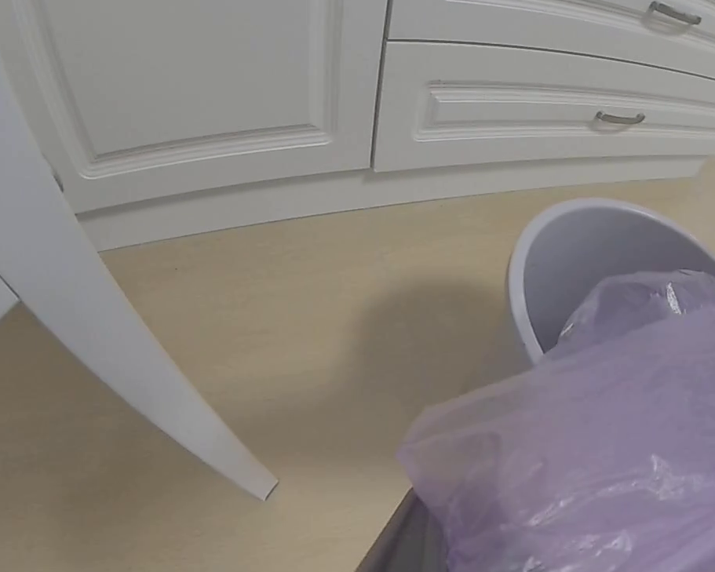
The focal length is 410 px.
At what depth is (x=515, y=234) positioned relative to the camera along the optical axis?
59.3cm

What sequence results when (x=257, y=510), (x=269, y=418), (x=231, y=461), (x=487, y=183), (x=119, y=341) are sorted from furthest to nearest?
(x=487, y=183), (x=269, y=418), (x=257, y=510), (x=231, y=461), (x=119, y=341)

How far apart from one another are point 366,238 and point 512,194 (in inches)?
10.66

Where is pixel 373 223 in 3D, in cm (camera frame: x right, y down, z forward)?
(2.2, -9.2, 59.7)

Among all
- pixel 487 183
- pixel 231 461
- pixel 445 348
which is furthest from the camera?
pixel 487 183

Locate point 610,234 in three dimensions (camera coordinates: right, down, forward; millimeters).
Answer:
(219, -45, 309)

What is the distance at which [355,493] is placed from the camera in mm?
383

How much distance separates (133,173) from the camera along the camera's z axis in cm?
45.5

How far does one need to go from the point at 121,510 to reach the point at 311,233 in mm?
410

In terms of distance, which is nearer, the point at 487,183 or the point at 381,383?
the point at 381,383

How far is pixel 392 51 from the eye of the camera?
401mm

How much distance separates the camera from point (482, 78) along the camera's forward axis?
448 mm

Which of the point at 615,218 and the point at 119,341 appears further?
the point at 615,218

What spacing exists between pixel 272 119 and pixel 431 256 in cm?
27.5

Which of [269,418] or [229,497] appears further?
[269,418]

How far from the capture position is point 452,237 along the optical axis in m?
0.587

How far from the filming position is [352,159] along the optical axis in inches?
20.37

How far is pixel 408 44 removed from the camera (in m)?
0.398

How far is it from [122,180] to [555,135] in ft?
1.948

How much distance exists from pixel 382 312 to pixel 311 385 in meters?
0.127

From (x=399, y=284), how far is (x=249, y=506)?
315 millimetres

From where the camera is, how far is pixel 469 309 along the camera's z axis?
20.20 inches

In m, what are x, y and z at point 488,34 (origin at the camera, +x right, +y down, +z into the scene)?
(0.137, -0.288, 0.397)
